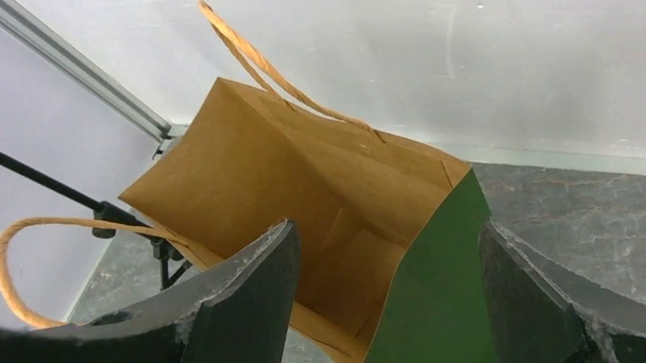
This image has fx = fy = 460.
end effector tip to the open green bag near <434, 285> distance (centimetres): 11
